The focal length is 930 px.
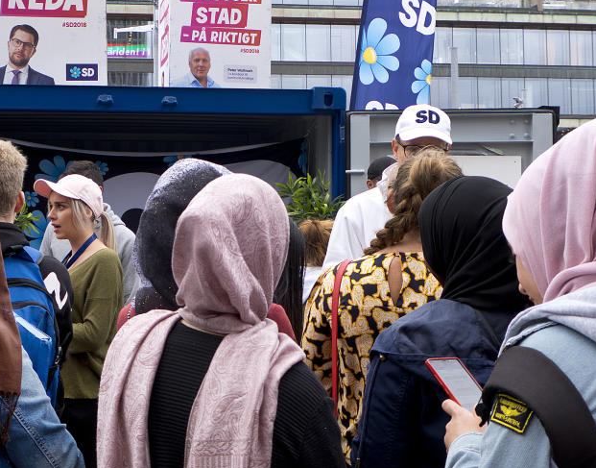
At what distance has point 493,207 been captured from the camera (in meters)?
2.69

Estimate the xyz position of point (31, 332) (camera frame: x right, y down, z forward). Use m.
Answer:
(-0.82, 0.31, 2.82)

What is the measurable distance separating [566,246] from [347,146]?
5.99 m

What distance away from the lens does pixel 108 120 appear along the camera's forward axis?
8.93m

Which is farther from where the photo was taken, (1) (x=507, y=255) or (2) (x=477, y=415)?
(1) (x=507, y=255)

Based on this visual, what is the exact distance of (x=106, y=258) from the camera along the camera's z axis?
4532mm

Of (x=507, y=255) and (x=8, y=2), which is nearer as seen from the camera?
(x=507, y=255)

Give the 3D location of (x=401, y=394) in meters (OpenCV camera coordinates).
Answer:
(0.29, 0.44, 2.58)

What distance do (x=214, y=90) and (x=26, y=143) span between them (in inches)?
105

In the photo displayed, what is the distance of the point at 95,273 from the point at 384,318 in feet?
6.08

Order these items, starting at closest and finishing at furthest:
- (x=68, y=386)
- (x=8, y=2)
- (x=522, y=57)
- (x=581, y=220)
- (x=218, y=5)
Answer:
(x=581, y=220) < (x=68, y=386) < (x=8, y=2) < (x=218, y=5) < (x=522, y=57)

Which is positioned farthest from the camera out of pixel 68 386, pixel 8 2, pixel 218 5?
pixel 218 5

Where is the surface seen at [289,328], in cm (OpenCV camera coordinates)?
(-3, 29, 283)

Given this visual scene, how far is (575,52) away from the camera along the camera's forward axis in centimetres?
5561

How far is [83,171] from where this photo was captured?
6.41 meters

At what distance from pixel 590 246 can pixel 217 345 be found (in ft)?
2.93

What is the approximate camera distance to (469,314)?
2.65 meters

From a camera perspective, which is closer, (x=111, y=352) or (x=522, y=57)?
(x=111, y=352)

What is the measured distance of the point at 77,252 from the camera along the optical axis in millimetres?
4844

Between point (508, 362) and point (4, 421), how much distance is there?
1285 mm

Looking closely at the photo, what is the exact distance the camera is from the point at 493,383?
1.71m

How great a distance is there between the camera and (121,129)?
9.66m

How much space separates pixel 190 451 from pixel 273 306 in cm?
79
